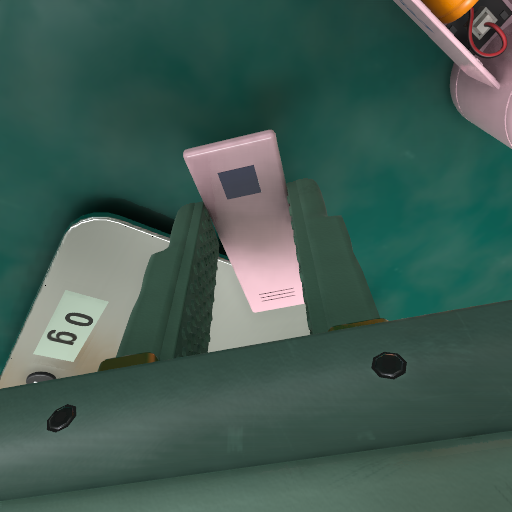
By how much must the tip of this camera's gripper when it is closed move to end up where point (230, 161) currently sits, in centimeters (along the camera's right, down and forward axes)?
(-0.6, -1.5, -2.1)

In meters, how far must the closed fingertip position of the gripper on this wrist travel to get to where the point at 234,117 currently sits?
0.07

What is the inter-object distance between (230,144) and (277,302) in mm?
93

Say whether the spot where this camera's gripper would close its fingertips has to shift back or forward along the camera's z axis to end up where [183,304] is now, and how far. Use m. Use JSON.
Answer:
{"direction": "back", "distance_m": 0.050}

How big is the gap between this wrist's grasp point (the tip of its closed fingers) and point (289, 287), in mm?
50

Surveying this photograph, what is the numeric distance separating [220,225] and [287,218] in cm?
2.5

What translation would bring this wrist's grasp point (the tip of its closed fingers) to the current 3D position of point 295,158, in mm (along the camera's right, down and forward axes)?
(23, -37, 67)

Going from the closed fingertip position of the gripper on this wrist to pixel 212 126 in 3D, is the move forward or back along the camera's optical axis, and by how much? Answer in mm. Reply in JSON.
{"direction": "forward", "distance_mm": 48}

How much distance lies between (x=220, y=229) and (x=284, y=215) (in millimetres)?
24

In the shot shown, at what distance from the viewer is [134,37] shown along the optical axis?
0.557ft

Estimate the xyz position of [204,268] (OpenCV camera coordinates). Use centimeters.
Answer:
(-1.6, 0.4, 12.7)

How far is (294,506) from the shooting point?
46mm

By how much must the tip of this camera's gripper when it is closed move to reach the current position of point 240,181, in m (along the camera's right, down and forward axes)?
(-0.003, -0.010, -0.015)

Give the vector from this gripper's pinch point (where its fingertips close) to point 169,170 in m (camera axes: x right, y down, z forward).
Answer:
(-0.042, -0.029, 0.059)

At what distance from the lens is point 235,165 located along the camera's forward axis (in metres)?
0.13

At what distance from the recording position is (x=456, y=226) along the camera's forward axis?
27.3 centimetres

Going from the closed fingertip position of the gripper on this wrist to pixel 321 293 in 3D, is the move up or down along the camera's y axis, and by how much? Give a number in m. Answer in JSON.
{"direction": "down", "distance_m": 0.023}

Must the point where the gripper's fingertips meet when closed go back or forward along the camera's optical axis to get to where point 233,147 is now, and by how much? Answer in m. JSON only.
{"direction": "back", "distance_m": 0.025}

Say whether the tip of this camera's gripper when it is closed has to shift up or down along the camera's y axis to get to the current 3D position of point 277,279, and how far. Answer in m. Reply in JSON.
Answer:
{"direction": "down", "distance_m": 0.026}

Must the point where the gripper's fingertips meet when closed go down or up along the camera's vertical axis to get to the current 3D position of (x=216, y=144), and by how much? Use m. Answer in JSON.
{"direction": "up", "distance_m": 0.019}
